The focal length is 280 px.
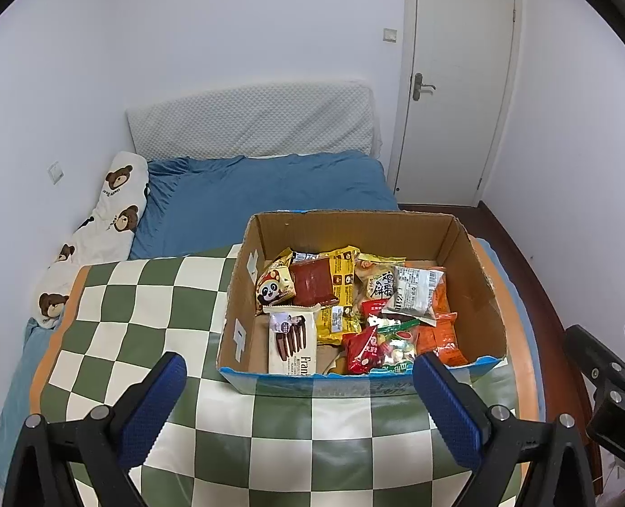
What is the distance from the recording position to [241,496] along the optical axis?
0.24m

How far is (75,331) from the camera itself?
364 millimetres

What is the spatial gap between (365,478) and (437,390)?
0.27 metres

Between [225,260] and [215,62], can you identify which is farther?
[215,62]

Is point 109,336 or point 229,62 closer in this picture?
point 109,336

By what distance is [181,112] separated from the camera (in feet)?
4.45

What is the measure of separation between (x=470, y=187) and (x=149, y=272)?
2090mm

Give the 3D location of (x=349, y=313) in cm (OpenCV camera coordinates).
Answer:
(5.0, 8.1, 37.2)

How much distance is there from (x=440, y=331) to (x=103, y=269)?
0.62 m

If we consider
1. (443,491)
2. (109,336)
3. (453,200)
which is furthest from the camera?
(453,200)

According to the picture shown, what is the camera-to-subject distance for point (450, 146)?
1.58 meters

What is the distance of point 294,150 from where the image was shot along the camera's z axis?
160.9 cm

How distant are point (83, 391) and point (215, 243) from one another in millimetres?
863

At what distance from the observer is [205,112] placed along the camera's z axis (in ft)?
4.56

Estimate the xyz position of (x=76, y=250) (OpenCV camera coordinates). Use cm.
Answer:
(-106.6, -4.5, 93.1)

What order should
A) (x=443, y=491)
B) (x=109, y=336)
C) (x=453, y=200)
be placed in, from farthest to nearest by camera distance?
(x=453, y=200), (x=109, y=336), (x=443, y=491)

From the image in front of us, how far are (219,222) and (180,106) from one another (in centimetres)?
81.8

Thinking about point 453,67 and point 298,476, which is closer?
point 298,476

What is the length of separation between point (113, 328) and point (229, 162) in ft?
4.45

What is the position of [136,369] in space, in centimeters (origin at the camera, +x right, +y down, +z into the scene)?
(-26.6, 17.0, 33.3)

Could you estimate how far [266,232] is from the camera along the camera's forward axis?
0.45 m

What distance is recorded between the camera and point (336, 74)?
1.32 metres

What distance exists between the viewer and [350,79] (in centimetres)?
133.8
